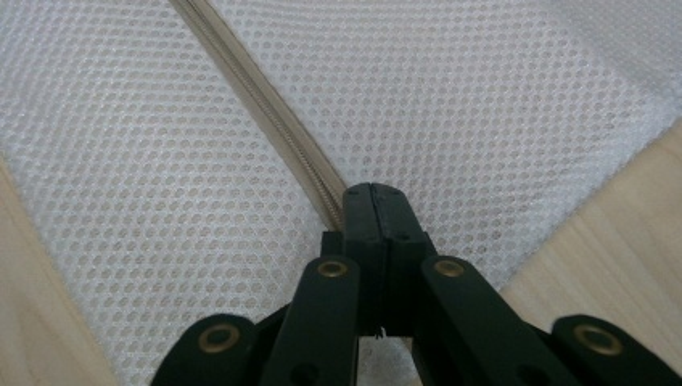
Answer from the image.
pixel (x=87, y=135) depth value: 11.7 cm
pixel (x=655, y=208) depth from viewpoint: 11.7 cm
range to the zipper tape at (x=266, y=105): 12.1 cm
